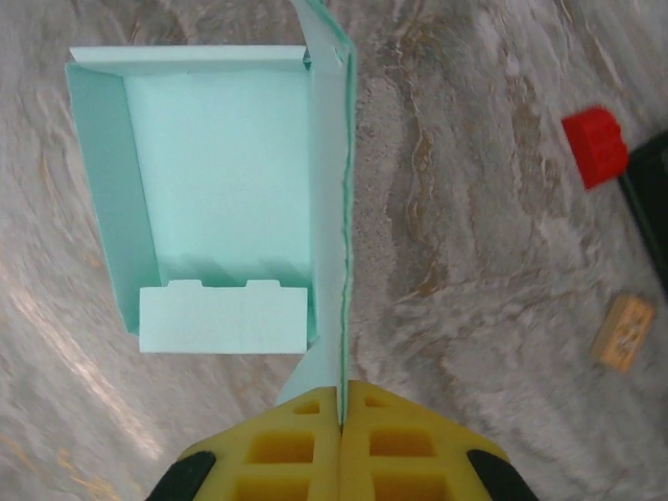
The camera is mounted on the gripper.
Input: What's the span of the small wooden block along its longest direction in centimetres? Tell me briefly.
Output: Looks like 6.5 cm.
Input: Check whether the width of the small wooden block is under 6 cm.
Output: Yes
